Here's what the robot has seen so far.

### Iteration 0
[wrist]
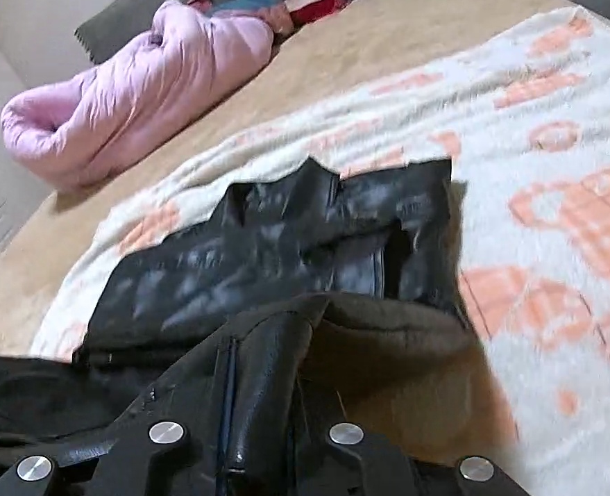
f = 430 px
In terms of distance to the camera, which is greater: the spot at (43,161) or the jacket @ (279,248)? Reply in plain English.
The spot at (43,161) lies farther out.

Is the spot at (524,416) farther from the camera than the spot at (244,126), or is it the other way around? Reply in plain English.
Looks like the spot at (244,126).

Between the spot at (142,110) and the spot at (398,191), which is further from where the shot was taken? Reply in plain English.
My answer is the spot at (142,110).

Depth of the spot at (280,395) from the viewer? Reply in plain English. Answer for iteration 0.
Depth: 8.5 cm.


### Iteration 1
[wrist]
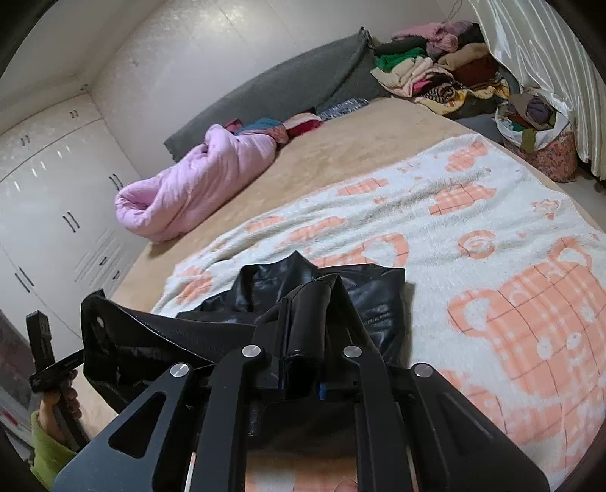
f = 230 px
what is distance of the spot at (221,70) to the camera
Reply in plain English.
The spot at (221,70) sits about 157.0 cm away.

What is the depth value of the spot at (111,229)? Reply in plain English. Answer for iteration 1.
Roughly 180.9 cm.


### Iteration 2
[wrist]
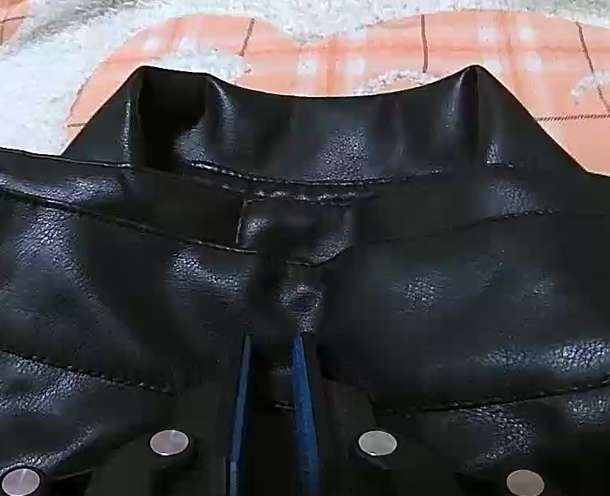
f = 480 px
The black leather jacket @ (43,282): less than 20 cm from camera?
Yes.

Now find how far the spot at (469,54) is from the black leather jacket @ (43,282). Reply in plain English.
Approximately 17.1 cm.

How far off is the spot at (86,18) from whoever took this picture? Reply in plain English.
The spot at (86,18) sits about 21.4 cm away.

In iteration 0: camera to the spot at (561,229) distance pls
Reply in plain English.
Around 30.8 cm.


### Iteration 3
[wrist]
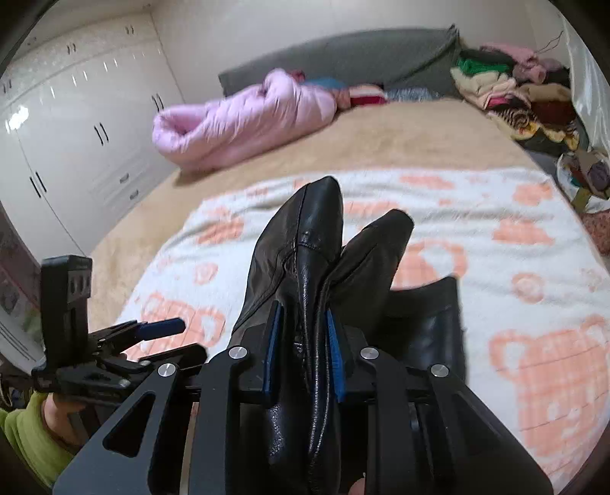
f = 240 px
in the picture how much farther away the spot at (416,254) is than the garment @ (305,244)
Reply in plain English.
Approximately 20.4 cm.

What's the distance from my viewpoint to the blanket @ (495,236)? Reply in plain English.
Around 30.0 cm.

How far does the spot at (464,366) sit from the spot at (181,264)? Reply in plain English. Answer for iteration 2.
Approximately 7.3 cm.

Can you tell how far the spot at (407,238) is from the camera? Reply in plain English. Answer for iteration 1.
The depth is 35.5 cm.

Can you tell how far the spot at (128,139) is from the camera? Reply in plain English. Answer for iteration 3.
The camera is 161.9 cm from the spot at (128,139).

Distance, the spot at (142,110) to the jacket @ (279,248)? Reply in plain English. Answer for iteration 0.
Estimated: 88.0 cm.

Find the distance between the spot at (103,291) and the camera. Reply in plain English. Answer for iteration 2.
Approximately 11.2 cm.

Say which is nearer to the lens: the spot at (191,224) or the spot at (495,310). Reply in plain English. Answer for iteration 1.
The spot at (495,310) is closest.

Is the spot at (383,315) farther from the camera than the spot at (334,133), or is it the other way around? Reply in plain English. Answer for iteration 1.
The spot at (334,133) is the more distant one.

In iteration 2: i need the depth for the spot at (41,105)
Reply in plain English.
19.7 cm or so.

